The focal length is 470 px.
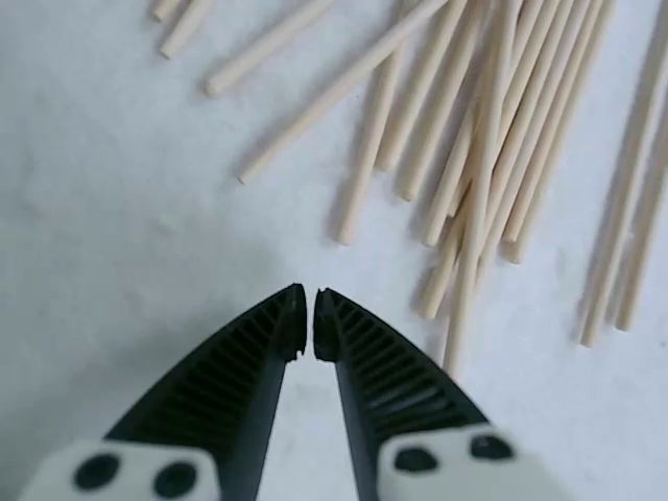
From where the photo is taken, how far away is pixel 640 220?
198 mm

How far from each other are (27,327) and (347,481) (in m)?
0.11

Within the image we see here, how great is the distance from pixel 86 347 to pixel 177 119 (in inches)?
2.80

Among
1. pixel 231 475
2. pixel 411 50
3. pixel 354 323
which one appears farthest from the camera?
pixel 411 50

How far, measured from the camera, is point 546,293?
0.19 meters

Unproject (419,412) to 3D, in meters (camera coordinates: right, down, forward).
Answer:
(0.017, 0.031, 0.089)

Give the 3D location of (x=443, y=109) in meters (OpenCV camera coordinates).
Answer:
(0.041, -0.048, 0.167)

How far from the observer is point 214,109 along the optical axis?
0.481 feet

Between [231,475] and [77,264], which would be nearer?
[231,475]

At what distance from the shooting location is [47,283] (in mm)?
132

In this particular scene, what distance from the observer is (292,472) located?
153 millimetres

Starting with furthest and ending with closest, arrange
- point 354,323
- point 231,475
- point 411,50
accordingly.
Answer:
point 411,50, point 354,323, point 231,475

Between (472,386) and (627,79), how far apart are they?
144 millimetres

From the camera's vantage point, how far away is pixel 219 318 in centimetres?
14.6

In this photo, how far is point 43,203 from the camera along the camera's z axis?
0.433 feet

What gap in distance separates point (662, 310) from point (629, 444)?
5.8 cm

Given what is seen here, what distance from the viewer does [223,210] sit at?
5.79 inches

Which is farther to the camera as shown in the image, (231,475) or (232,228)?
(232,228)

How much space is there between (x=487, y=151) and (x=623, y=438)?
0.444 feet

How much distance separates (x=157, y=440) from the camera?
8.1 cm

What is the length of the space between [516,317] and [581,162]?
6.9 centimetres

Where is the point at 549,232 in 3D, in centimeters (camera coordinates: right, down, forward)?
(8.7, -0.5, 18.8)

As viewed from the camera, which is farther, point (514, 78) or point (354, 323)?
point (514, 78)
